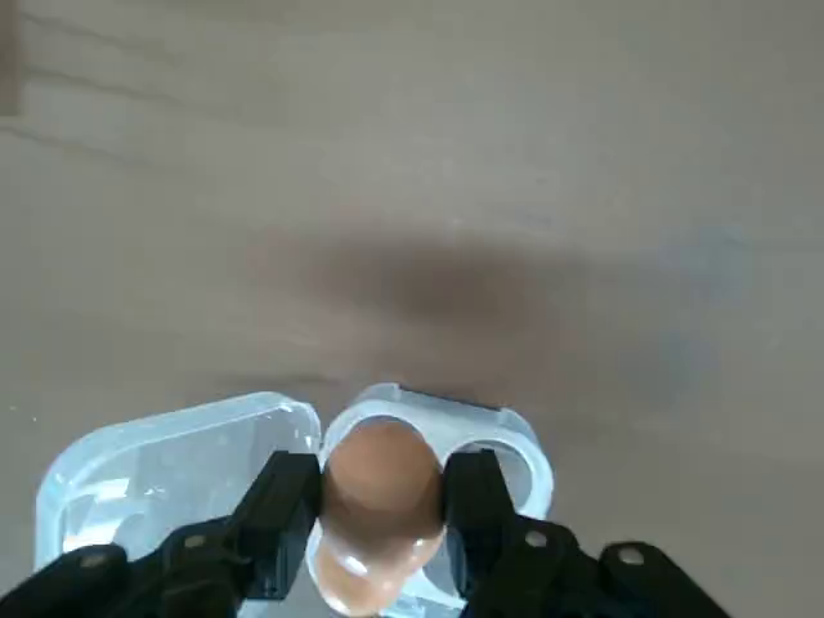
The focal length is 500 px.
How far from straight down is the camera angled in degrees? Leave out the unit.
12
